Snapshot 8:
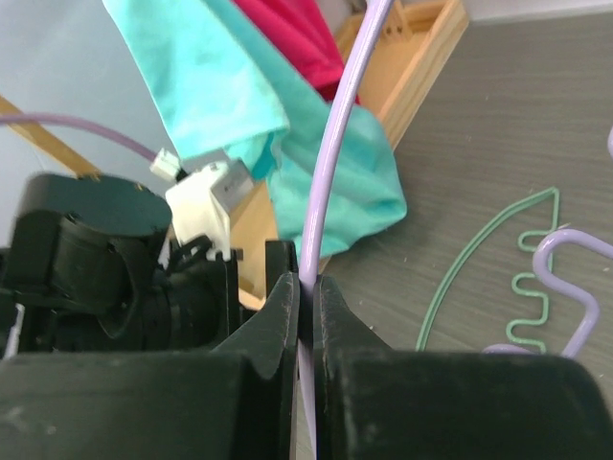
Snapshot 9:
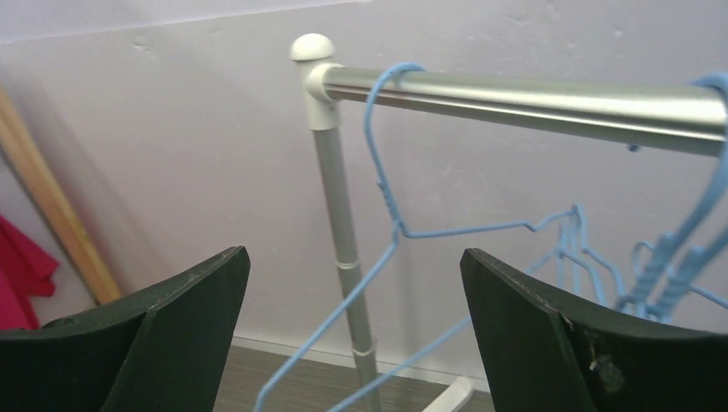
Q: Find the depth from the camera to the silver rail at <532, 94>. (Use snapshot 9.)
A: 150 millimetres
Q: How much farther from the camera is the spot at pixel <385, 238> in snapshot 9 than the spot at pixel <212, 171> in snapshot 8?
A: 249 millimetres
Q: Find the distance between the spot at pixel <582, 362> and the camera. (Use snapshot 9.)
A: 70 millimetres
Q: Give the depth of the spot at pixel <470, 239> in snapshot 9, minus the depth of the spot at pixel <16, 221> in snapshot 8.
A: 321 millimetres
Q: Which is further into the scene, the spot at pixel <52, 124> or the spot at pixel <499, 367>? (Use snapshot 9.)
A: The spot at pixel <52, 124>
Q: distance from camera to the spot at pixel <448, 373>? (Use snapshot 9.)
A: 641 millimetres
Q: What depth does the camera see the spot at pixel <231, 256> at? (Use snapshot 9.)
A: 132 millimetres
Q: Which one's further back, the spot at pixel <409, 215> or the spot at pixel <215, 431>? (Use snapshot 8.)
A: The spot at pixel <409, 215>
